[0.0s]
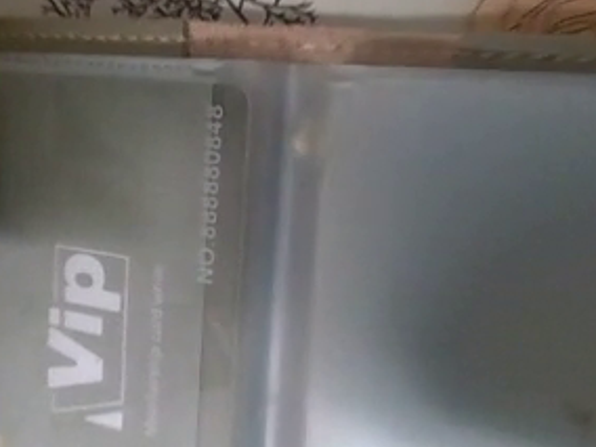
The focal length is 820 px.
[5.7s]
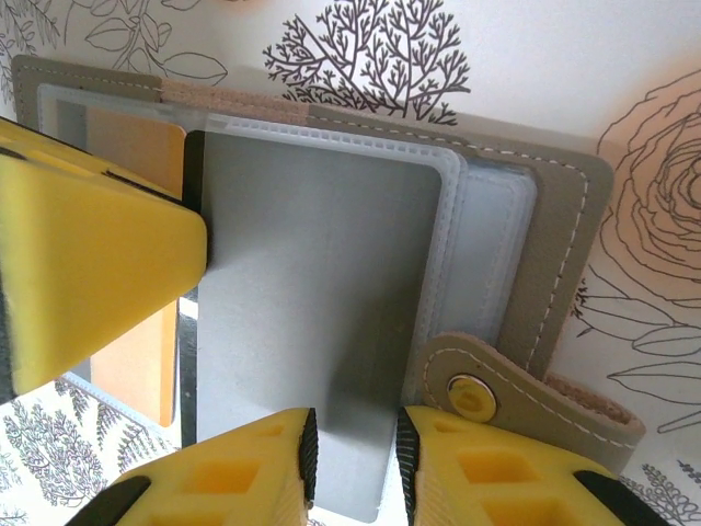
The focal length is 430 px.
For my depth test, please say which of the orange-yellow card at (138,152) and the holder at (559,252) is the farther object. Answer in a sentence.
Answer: It would be the orange-yellow card.
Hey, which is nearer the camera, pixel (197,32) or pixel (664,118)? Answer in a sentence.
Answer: That's pixel (664,118).
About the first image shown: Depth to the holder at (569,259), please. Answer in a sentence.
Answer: It's roughly 11.2 cm from the lens.
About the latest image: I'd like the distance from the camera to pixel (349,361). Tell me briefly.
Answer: Roughly 9.2 cm.
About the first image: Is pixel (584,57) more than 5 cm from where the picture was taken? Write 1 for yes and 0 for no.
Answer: 1
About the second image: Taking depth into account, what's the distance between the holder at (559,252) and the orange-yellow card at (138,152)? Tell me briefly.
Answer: Somewhere around 10.2 cm.
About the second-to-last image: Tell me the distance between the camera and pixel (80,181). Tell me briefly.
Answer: 13.3 cm, roughly.
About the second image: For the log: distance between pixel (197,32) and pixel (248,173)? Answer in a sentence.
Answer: I get 4.0 cm.
